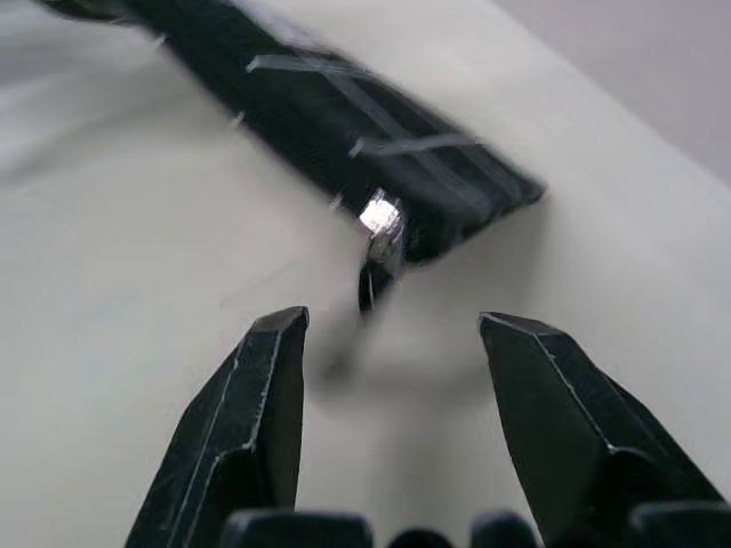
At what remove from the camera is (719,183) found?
0.224m

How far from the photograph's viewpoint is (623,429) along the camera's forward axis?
61 millimetres

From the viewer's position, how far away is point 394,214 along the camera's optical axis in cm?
9.7

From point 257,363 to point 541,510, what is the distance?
5.2cm

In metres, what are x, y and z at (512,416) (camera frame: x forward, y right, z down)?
(0.084, 0.029, 0.027)

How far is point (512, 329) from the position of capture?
0.086 meters

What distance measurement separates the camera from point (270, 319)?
8.7cm

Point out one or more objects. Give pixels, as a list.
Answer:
- pull cord (375, 282)

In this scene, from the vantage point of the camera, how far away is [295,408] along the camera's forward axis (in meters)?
0.077

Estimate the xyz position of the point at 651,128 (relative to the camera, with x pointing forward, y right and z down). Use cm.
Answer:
(24.0, 15.7, -7.8)

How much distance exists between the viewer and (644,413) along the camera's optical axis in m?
0.063

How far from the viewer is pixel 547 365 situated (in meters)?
0.072
